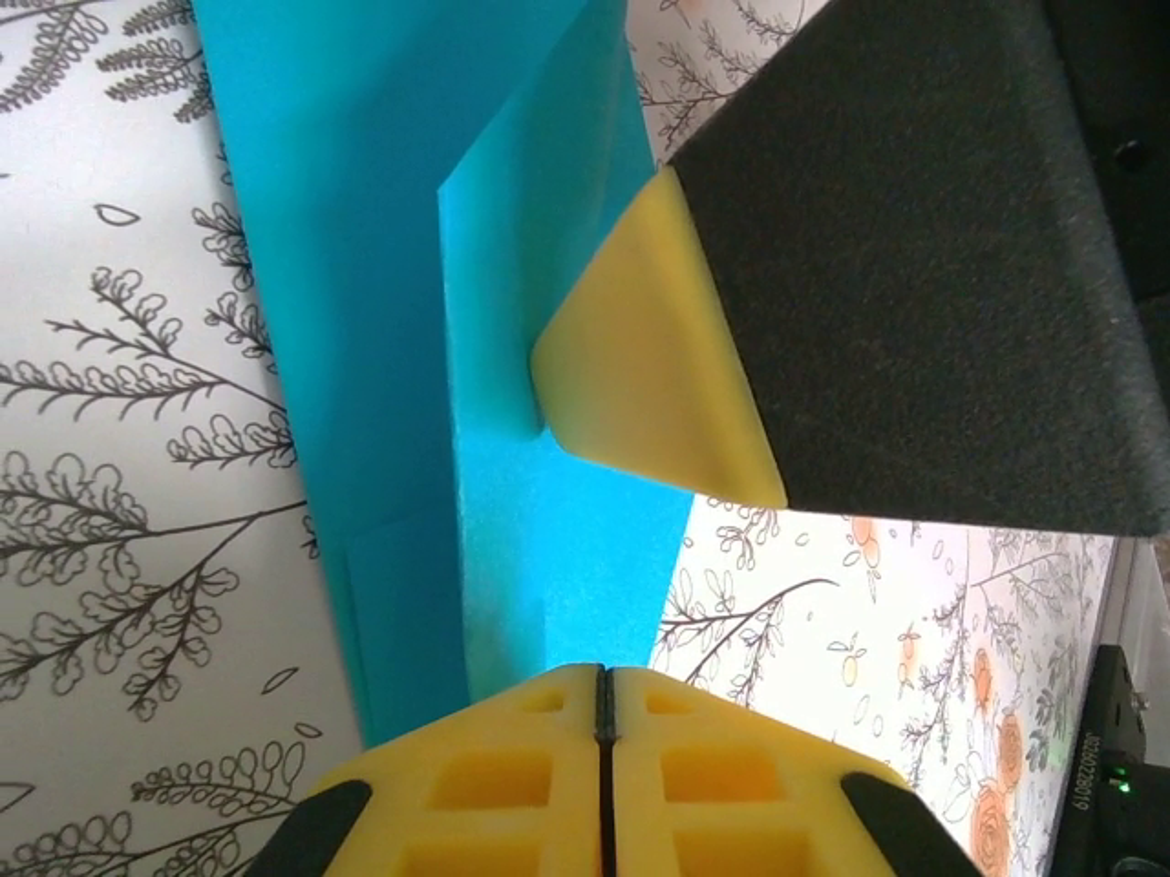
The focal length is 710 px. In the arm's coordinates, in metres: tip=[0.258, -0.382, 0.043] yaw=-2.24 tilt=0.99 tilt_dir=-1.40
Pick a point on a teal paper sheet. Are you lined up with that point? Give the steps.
Teal paper sheet: at (534, 558)
Going straight down, the gripper lands at: (514, 688)
Gap right in the image: about 0.001 m
Gap up in the image: about 0.020 m
Image right, in the arm's axes = (cos(yaw), sin(yaw)) = (cos(-2.24), sin(-2.24)) = (-0.620, -0.784)
Image up, in the arm's axes = (-sin(yaw), cos(yaw)) = (0.784, -0.620)
Move = gap right * image right + gap up * image up = 0.001 * (-0.620, -0.784) + 0.020 * (0.784, -0.620) = (0.015, -0.013) m
New position = tip + move = (0.258, -0.382) + (0.015, -0.013) = (0.273, -0.395) m
Distance to move = sqrt(0.015^2 + (-0.013)^2) = 0.01985 m
Lined up (within 0.02 m)? 0.01985 < 0.02, so yes
